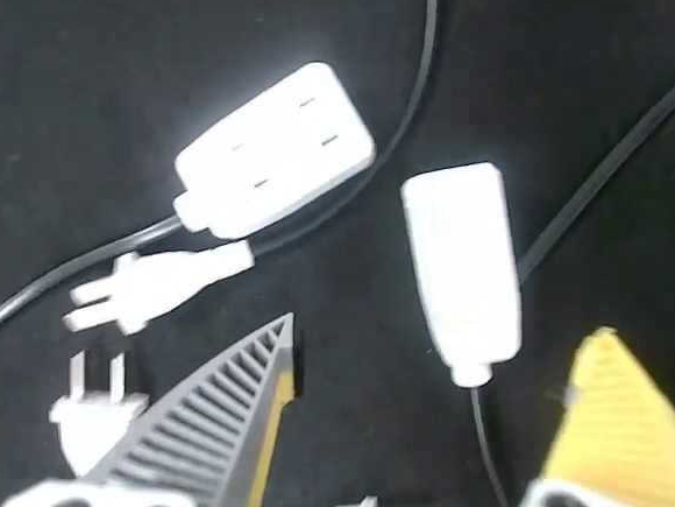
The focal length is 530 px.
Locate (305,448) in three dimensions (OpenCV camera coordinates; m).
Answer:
(-0.010, 0.058, 0.159)

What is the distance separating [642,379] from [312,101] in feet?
0.323

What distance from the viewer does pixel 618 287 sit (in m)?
0.153

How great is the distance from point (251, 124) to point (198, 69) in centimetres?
3.7

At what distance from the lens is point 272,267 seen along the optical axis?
0.159m

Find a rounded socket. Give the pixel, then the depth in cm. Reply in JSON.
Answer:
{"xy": [275, 150], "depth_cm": 14.0}

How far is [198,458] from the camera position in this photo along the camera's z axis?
85 mm

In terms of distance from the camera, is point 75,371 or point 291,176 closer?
point 291,176

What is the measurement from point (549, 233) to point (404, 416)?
6.8cm

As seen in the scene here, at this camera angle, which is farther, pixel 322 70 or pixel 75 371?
pixel 75 371

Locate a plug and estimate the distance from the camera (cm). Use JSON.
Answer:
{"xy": [158, 284], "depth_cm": 15.1}

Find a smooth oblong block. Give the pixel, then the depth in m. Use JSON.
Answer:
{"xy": [461, 261], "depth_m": 0.137}

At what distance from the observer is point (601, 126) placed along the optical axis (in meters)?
0.153

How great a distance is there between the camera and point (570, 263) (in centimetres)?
15.4

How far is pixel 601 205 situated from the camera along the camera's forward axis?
0.153 meters

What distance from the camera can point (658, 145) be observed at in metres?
0.152

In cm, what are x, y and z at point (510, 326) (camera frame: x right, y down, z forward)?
(4.5, 1.9, 13.9)

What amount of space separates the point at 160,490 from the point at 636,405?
0.083 metres

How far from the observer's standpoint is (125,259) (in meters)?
0.159
